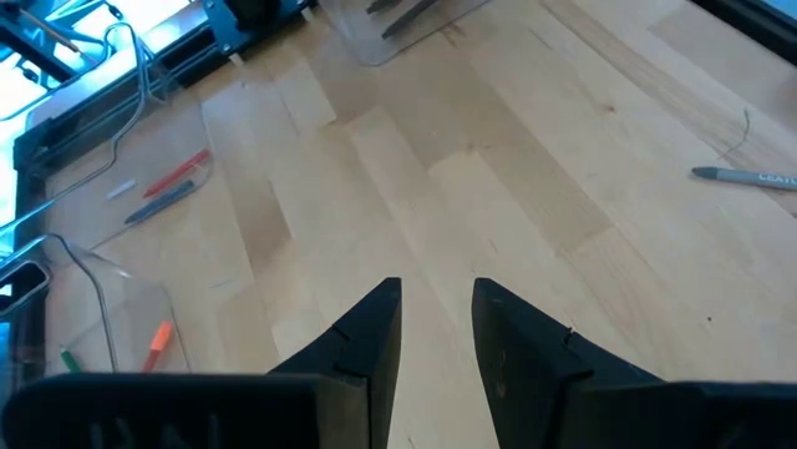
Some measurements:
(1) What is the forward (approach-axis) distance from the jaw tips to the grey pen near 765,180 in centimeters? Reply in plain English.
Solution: 18.0 cm.
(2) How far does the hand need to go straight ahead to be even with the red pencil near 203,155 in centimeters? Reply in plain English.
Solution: 36.5 cm.
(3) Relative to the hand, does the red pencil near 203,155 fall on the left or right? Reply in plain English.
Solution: Confirmed: left.
